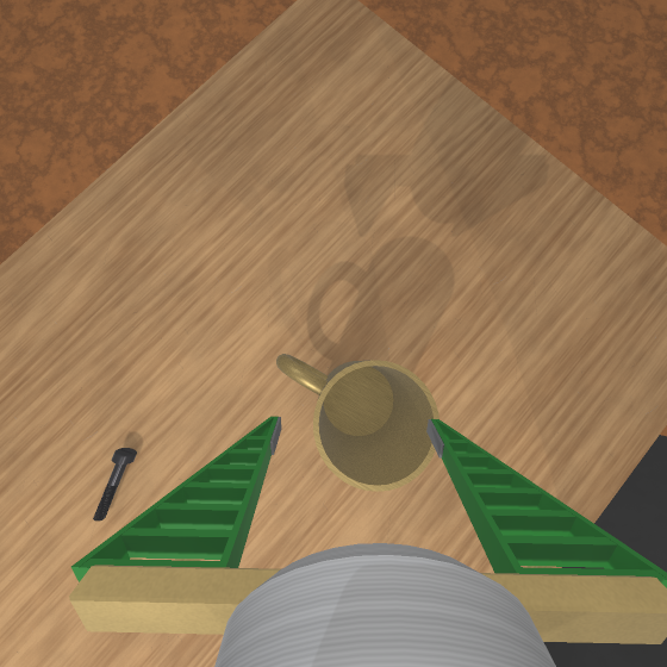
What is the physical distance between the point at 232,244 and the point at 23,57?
1.954 metres

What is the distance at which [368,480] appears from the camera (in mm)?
136

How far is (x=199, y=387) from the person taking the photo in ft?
0.740

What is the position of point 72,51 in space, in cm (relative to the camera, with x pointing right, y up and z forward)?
(-117.4, 126.5, 115.7)

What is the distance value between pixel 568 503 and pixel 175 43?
77.48 inches

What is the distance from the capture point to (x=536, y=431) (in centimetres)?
22.5

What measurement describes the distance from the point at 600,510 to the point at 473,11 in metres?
1.982

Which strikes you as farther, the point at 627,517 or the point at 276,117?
the point at 627,517

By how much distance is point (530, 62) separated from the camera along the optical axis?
1.183m

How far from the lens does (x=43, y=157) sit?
3.609 ft

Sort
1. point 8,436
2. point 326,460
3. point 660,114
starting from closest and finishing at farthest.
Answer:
point 326,460 → point 8,436 → point 660,114

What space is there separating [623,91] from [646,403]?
1.827m

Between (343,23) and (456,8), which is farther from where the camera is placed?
(456,8)

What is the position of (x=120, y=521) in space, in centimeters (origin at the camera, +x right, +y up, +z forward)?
(-17.6, -15.5, 21.3)

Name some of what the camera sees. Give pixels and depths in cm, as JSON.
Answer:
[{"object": "mug", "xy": [368, 421], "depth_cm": 22.0}, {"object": "bolt", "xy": [114, 481], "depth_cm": 20.6}]

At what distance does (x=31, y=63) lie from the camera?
3.767 ft

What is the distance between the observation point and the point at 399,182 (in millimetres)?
249

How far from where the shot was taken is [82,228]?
0.787 ft
